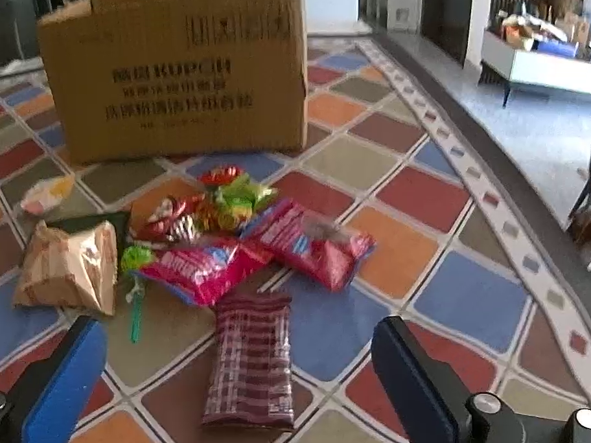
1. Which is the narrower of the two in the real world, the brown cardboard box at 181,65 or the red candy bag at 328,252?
red candy bag
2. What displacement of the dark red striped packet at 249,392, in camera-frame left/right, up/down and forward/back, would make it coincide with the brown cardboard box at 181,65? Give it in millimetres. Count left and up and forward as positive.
(+53, +209, +134)
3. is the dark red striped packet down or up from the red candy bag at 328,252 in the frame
down
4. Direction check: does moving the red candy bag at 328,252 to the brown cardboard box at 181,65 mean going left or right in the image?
left
